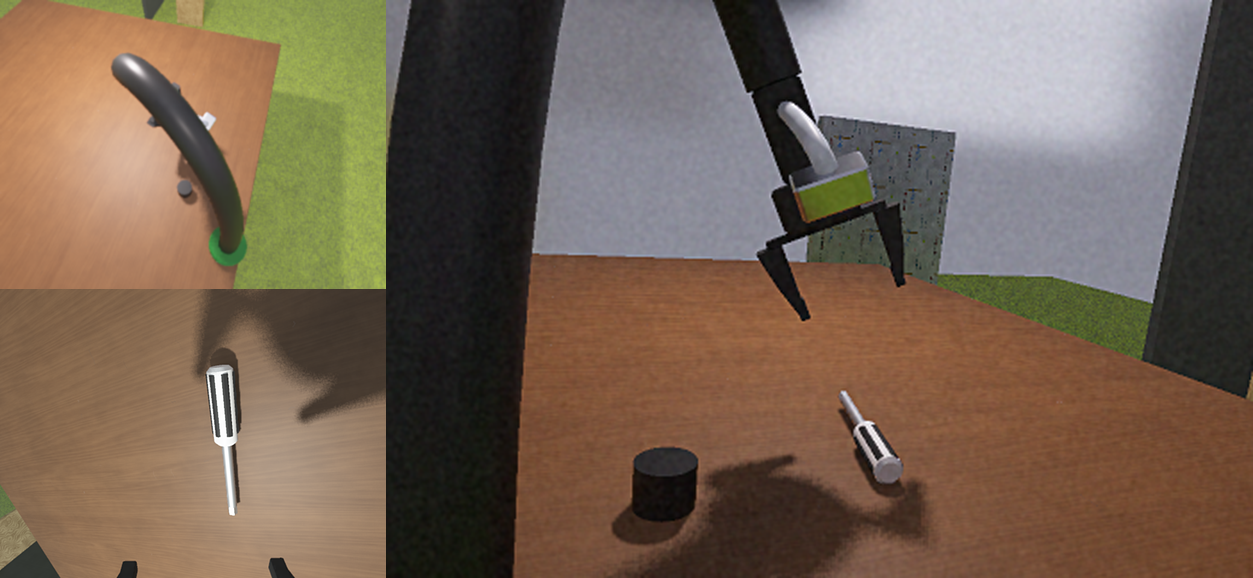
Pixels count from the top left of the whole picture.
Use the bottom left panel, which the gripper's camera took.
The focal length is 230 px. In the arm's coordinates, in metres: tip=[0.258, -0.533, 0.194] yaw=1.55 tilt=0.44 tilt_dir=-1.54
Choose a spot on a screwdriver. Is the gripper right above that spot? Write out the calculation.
Screwdriver: pixel (224, 422)
Where the gripper would land: (245, 464)
Offset right in the picture ≈ -0.018 m
Offset up in the picture ≈ 0.050 m
Picture right, in the arm's axes = (cos(yaw), sin(yaw)) = (cos(1.55), sin(1.55)) = (0.021, 1.000)
Picture up, in the arm's axes = (-sin(yaw), cos(yaw)) = (-1.000, 0.021)
Move = offset right * picture right + offset up * picture up = -0.018 * (0.021, 1.000) + 0.050 * (-1.000, 0.021) = (-0.050, -0.017) m
Target = tip + move = (0.258, -0.533) + (-0.050, -0.017) = (0.208, -0.550) m
Distance to move = sqrt((-0.050)^2 + (-0.017)^2) = 0.053 m
Lined up (within 0.02 m)? 0.053 >= 0.02, so no
